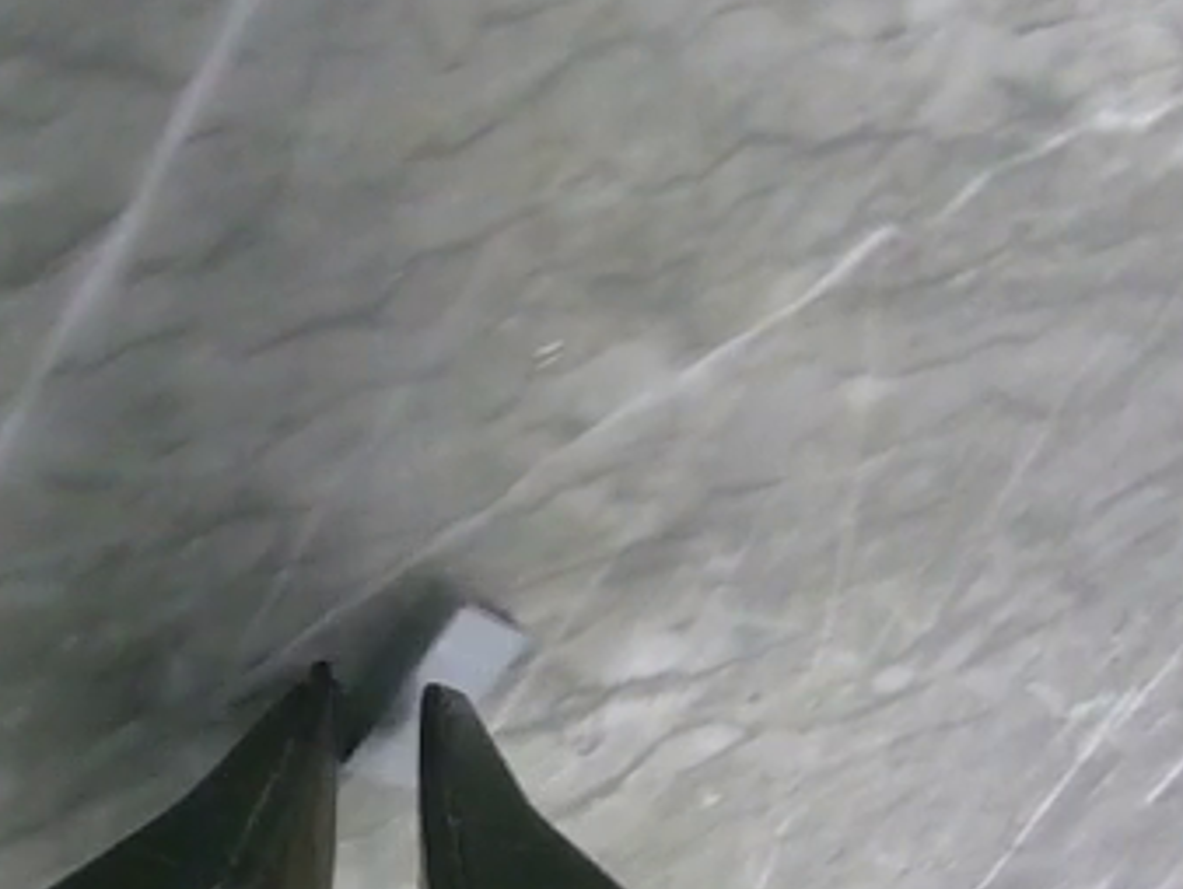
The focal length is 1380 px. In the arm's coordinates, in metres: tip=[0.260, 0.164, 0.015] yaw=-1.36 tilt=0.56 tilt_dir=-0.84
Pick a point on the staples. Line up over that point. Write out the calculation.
Staples: pixel (467, 652)
Going straight down, the gripper lands at: (345, 683)
Gap right in the image ≈ 0.014 m
Gap up in the image ≈ 0.000 m
Image right, in the arm's axes = (cos(yaw), sin(yaw)) = (cos(-1.36), sin(-1.36)) = (0.209, -0.978)
Image up, in the arm's axes = (-sin(yaw), cos(yaw)) = (0.978, 0.209)
Move = gap right × image right + gap up × image up = 0.014 × (0.209, -0.978) + 0.000 × (0.978, 0.209) = (0.003, -0.014) m
New position = tip + move = (0.260, 0.164) + (0.003, -0.014) = (0.263, 0.150) m
Length of the move = √(0.003² + (-0.014)²) = 0.014 m
Lined up to begin with (within 0.02 m)? 0.014 < 0.02, so yes
